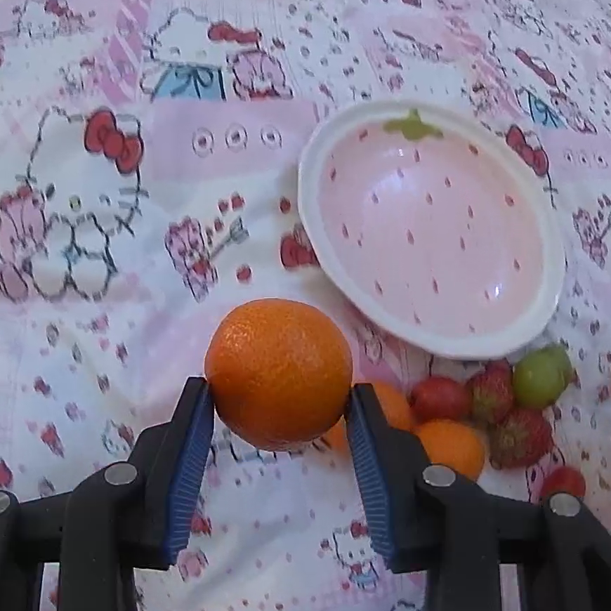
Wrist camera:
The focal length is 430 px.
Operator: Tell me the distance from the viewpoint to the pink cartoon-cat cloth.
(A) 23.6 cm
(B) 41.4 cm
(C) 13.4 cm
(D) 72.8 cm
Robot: A
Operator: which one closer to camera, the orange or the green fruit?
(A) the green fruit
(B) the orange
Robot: B
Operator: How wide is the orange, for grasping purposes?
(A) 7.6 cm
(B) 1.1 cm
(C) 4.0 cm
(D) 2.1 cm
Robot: C
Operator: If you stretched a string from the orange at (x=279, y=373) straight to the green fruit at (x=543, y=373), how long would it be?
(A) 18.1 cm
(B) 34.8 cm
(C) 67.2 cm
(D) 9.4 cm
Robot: A
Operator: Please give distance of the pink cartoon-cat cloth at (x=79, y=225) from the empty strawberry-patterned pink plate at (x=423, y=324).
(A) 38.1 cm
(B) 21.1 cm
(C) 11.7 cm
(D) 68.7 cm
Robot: B
